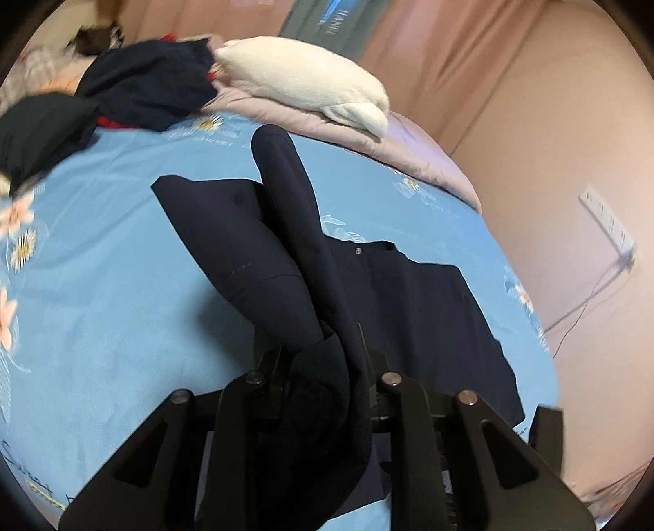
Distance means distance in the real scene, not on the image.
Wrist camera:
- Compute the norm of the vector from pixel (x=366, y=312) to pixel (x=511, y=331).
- 383 mm
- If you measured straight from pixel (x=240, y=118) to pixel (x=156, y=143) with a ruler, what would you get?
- 230 mm
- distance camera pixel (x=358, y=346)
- 89 mm
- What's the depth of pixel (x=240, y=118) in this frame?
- 506 mm
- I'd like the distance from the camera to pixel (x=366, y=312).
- 279 mm
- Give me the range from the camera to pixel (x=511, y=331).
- 408 mm
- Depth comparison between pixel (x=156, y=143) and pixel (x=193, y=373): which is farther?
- Pixel (x=156, y=143)
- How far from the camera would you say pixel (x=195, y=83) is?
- 352 mm
